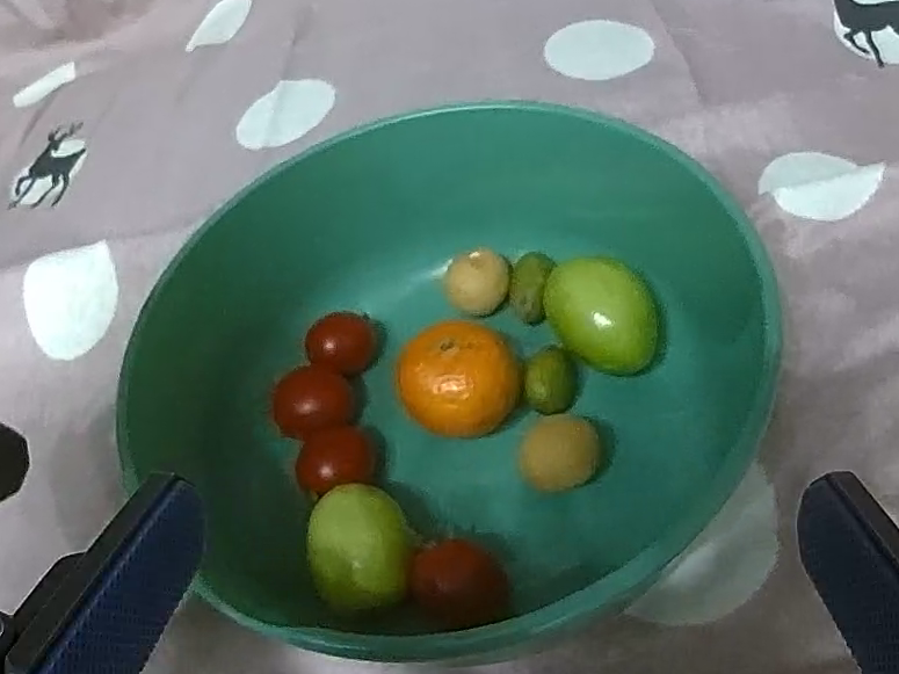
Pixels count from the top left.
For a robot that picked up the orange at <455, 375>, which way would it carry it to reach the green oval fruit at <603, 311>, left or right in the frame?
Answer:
right
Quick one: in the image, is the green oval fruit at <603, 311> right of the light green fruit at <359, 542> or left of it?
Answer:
right
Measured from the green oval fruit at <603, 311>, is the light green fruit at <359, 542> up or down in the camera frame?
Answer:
down
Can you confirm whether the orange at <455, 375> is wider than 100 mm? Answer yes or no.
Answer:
No.
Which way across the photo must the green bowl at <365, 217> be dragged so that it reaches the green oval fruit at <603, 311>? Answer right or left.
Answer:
right
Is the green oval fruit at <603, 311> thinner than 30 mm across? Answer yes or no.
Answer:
No.
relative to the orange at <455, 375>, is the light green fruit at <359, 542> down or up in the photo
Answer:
down
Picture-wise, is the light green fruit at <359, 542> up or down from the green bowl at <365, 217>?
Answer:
down
